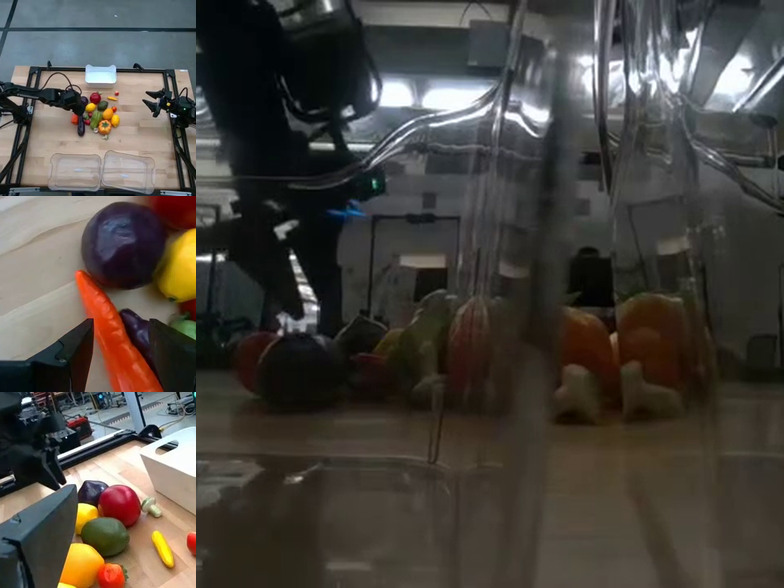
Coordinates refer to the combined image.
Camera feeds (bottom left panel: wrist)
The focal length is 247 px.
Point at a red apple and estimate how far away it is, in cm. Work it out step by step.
Location: (122, 504)
Edges: (101, 494), (140, 513)
Apparent size = sqrt((140 - 101)^2 + (513 - 494)^2) = 43 px
Real size: about 6.8 cm
Depth = focal length * real size / apparent size = 247 * 6.8 / 43 = 39.1 cm
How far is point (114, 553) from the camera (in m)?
0.34
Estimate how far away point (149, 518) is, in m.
0.40
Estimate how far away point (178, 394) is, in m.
4.45
